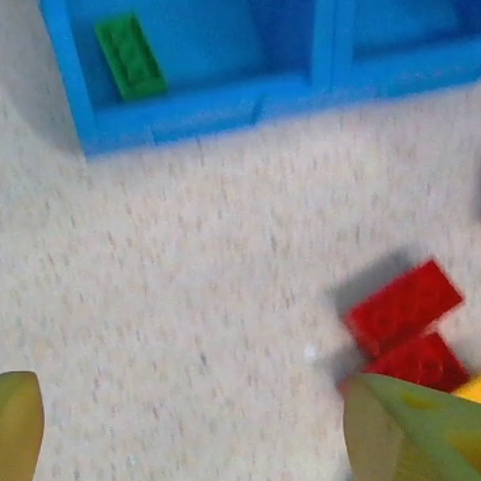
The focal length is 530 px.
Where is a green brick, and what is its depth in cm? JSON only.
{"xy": [132, 60], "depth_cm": 35.7}
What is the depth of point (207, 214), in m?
0.345
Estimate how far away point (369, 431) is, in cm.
8.2
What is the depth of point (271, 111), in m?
0.329
